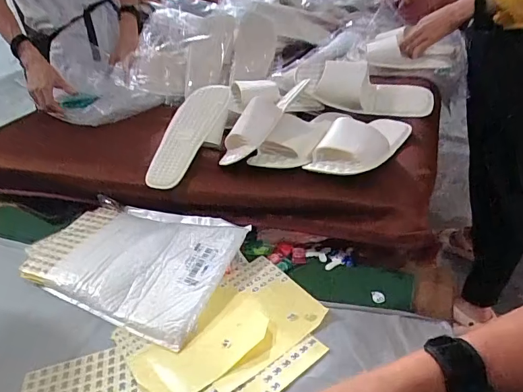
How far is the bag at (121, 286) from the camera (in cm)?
67.1
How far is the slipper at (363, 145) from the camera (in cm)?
66.7
